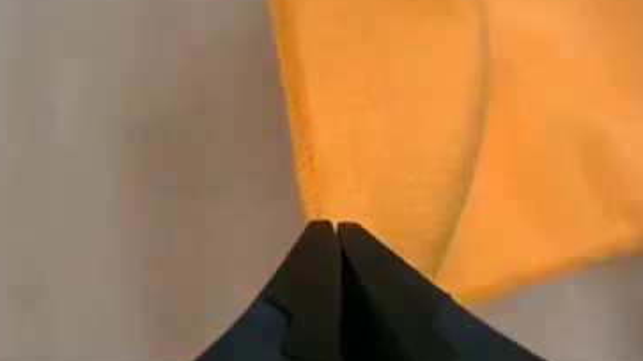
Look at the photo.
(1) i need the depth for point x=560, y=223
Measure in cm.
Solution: roughly 29.6 cm
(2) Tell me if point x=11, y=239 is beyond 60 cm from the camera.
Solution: no
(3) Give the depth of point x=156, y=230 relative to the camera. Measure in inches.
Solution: roughly 12.1 in
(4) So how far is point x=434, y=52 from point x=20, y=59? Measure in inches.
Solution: roughly 9.3 in
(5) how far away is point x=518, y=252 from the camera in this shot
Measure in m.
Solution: roughly 0.294 m
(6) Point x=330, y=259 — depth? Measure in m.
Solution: roughly 0.086 m
